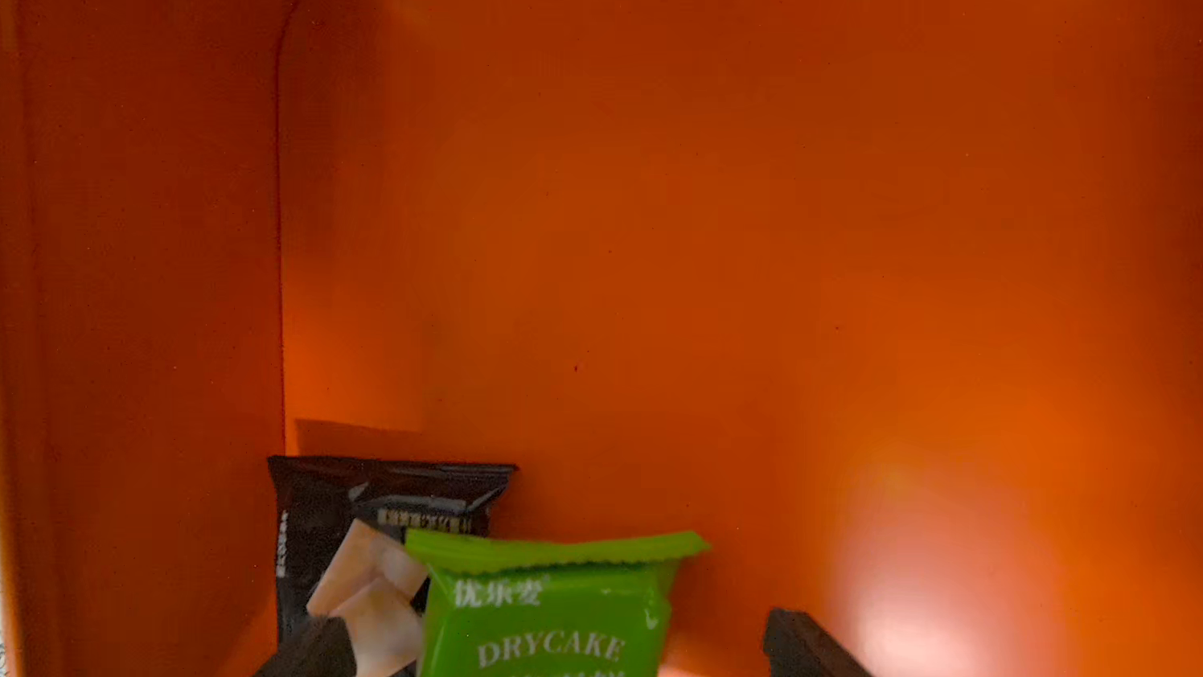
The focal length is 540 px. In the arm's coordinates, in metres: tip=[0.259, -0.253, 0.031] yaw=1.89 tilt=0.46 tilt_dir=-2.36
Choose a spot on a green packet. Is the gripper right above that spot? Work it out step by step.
Green packet: at (544, 663)
Going straight down, the gripper lands at: (546, 636)
Error right in the picture ≈ 0.000 m
Error up in the picture ≈ -0.002 m
Picture right, in the arm's axes = (cos(yaw), sin(yaw)) = (cos(1.89), sin(1.89)) = (-0.314, 0.949)
Picture up, in the arm's axes = (-sin(yaw), cos(yaw)) = (-0.949, -0.314)
Move = error right × picture right + error up × picture up = 0.000 × (-0.314, 0.949) + (-0.002) × (-0.949, -0.314) = (0.002, 0.001) m
Target = tip + move = (0.259, -0.253) + (0.002, 0.001) = (0.261, -0.252) m
Distance to move = √(0.002² + 0.001²) = 0.002 m
Lined up (within 0.02 m)? 0.002 < 0.02, so yes
